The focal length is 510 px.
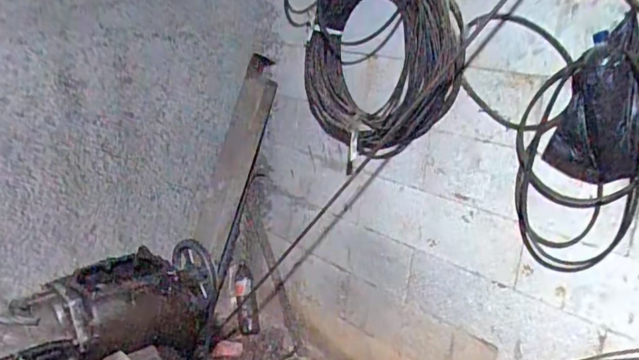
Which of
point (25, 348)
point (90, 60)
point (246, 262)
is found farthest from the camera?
point (246, 262)

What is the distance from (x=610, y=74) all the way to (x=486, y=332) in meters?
0.825

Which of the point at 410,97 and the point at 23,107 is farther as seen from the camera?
the point at 23,107

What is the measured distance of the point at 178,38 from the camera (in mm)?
1987

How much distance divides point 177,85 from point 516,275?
1396mm

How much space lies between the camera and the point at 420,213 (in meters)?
1.618

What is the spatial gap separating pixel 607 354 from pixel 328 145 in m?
1.058

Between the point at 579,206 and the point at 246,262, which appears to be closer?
the point at 579,206

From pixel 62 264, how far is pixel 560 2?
1800 millimetres

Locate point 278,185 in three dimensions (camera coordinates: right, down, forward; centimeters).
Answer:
(-17.4, 2.1, 215.6)

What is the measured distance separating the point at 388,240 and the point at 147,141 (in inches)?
40.59

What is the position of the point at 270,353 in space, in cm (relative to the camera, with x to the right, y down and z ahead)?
(-20.8, 73.3, 216.7)

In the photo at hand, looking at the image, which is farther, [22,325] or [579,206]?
[579,206]

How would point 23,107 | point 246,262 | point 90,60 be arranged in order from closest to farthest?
point 23,107 < point 90,60 < point 246,262

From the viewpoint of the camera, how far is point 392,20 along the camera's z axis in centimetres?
130.7

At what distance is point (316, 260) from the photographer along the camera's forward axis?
6.493 ft

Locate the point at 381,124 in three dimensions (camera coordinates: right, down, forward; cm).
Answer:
(18.2, -16.3, 149.1)

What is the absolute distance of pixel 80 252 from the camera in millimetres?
1895

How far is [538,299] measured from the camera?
1380 millimetres

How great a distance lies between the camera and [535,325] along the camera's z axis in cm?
140.7

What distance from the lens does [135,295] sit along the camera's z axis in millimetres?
1094

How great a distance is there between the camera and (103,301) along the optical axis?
3.455 feet

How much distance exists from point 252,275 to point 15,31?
135.5 centimetres
